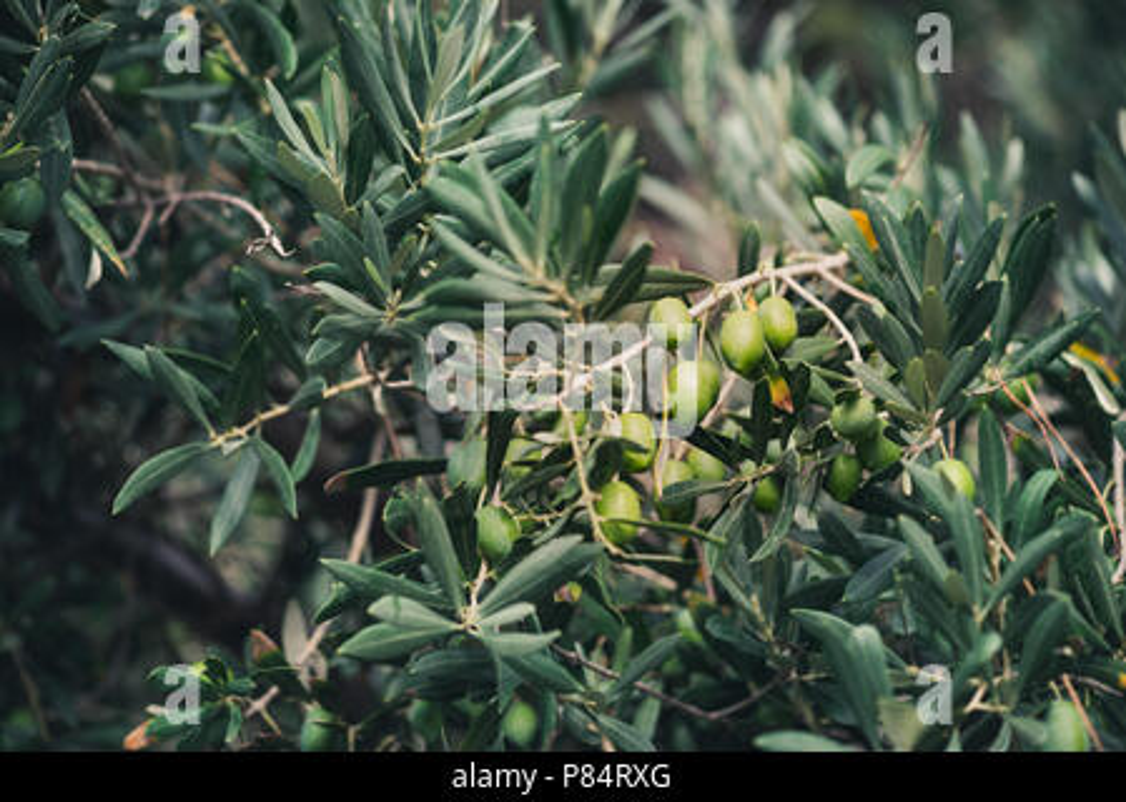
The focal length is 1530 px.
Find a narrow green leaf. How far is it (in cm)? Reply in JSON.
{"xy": [156, 472], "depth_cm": 50.0}
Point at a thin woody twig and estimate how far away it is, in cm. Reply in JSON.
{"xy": [668, 697], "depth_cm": 54.0}
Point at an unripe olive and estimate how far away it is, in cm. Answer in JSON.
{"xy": [743, 342], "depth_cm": 45.9}
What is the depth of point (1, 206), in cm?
52.4
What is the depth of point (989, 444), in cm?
46.3
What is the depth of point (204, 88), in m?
0.585
